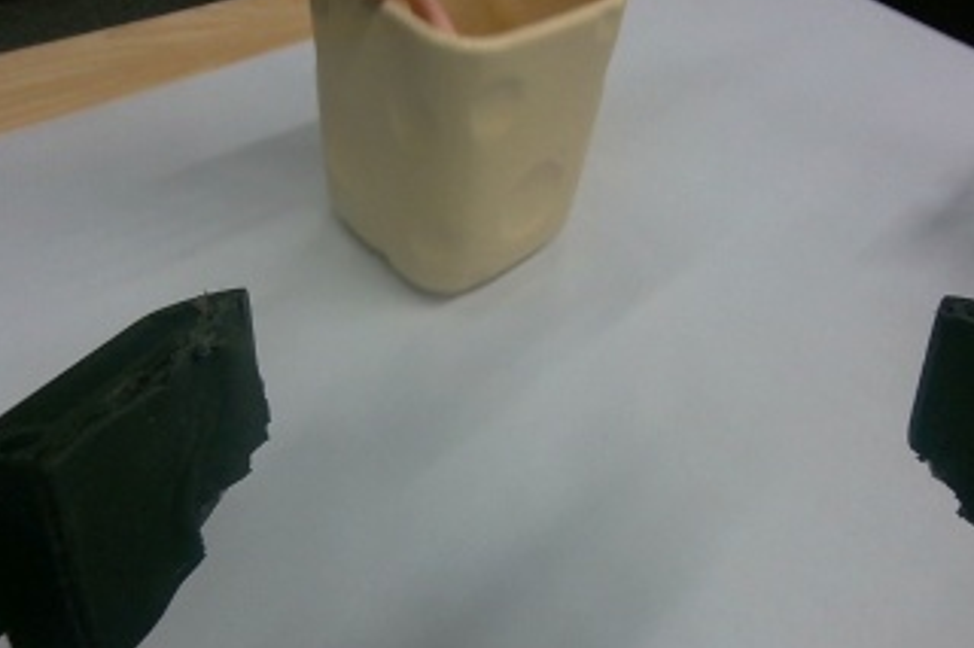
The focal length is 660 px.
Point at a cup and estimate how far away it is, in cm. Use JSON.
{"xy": [467, 123], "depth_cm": 19.3}
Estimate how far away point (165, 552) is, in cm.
6.7
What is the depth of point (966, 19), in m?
0.792
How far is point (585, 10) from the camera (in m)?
0.200
